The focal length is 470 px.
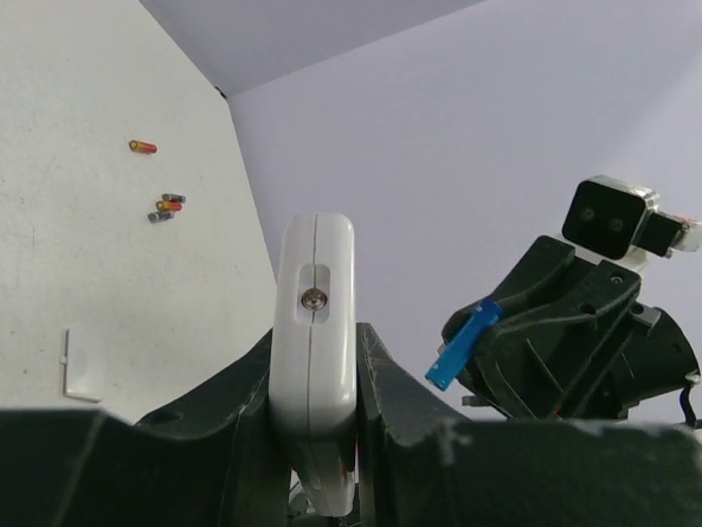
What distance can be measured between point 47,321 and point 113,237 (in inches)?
4.77

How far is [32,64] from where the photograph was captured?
1.238ft

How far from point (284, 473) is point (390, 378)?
0.097 feet

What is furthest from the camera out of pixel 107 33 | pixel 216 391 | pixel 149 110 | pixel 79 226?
pixel 149 110

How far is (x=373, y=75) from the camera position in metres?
0.935

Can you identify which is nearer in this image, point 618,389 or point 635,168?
point 618,389

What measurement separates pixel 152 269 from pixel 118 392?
0.143 metres

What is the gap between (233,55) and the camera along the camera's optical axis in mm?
862

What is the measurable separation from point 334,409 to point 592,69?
982 millimetres

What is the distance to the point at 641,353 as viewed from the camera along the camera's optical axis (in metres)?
0.300

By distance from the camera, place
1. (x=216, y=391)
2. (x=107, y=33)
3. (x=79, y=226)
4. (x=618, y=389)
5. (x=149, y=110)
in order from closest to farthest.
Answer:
1. (x=216, y=391)
2. (x=618, y=389)
3. (x=79, y=226)
4. (x=107, y=33)
5. (x=149, y=110)

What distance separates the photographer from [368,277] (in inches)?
34.49

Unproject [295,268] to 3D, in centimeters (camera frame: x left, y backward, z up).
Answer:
(1.2, -9.9, -0.1)

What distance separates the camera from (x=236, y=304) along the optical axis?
25.39 inches

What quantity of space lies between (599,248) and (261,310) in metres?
0.548

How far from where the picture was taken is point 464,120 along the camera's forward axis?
892 millimetres

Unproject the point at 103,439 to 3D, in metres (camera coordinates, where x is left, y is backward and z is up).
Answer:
(0.018, -0.032, -0.013)

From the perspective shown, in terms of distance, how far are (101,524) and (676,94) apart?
106.1 cm

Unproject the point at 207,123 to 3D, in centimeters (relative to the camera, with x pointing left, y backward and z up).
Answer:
(24.0, -77.9, 23.4)

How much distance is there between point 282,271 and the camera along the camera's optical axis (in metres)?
0.100

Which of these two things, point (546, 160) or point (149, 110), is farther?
point (546, 160)

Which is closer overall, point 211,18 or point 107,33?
point 107,33

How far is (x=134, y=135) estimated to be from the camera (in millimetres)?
512
